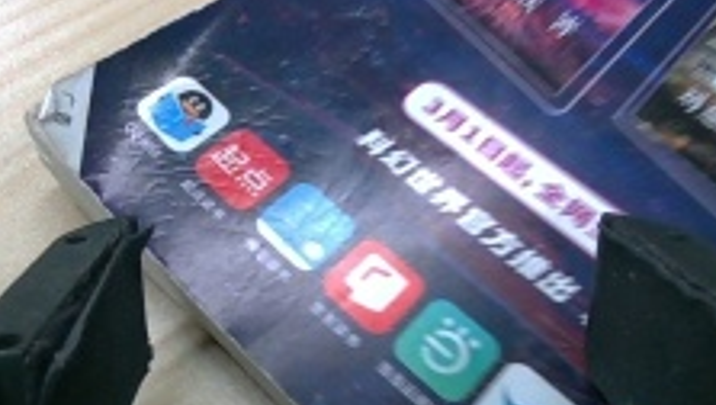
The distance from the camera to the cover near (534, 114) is 119 millimeters.
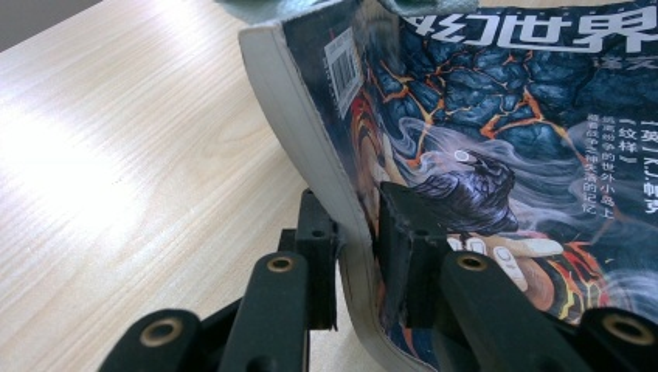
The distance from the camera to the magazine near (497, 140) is 174 millimeters.
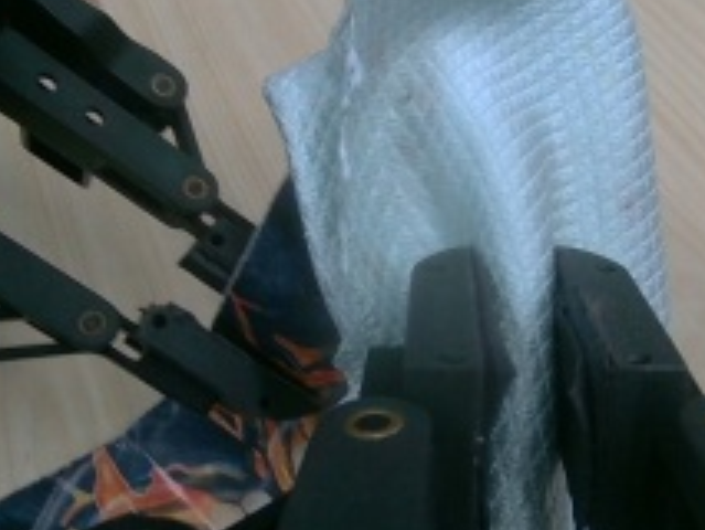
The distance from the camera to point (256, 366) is 153 millimeters.
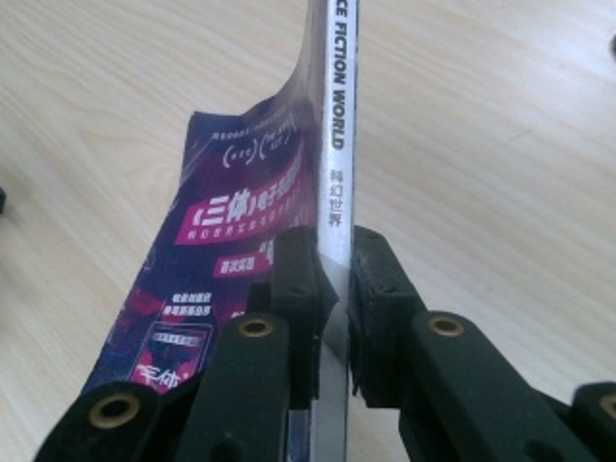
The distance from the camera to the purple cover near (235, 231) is 226 millimeters.
